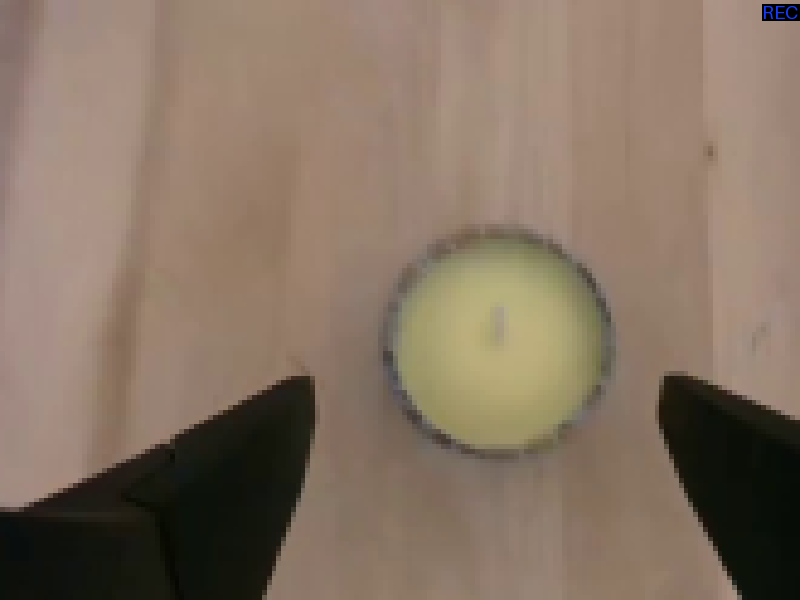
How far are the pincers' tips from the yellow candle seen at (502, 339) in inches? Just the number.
1.5
